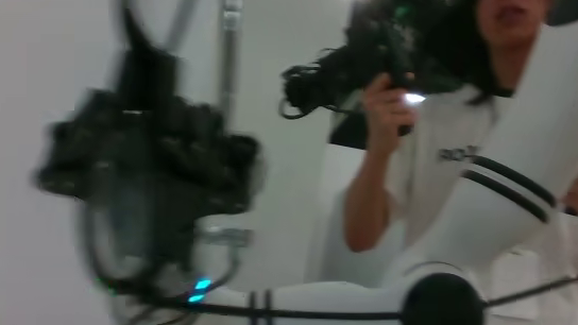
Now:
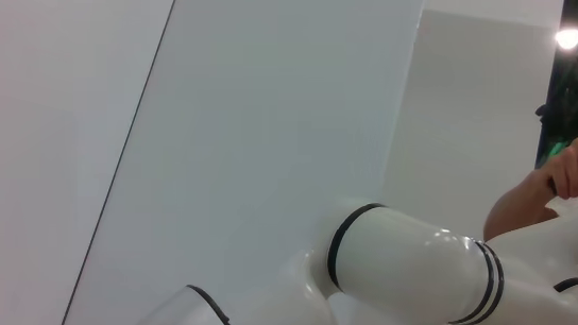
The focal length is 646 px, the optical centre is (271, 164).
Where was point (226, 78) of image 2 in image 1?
[3, 3]
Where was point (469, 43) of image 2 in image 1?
out of view
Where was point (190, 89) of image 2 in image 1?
out of view
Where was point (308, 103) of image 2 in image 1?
[108, 38]
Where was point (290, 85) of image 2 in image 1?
[85, 15]
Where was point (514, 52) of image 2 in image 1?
out of view
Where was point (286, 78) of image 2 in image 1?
[79, 6]
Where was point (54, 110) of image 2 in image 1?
out of view
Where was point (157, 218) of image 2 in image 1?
out of view
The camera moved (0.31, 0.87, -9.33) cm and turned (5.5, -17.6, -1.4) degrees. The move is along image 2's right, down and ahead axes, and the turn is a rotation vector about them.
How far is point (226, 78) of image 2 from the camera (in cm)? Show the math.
Same point in image 1: (3, 3)
Lens distortion: small
Corrected for the turn = (3, 3) rotated by (-5.5, 17.6, 1.4) degrees = (221, 73)
Parallax in x = 221 - 226 = -5 px, too small to triangulate
Estimated depth ~ 95.7 cm
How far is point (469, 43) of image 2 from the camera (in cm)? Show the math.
Same point in image 1: out of view, so can't triangulate
Estimated depth ~ 180.4 cm
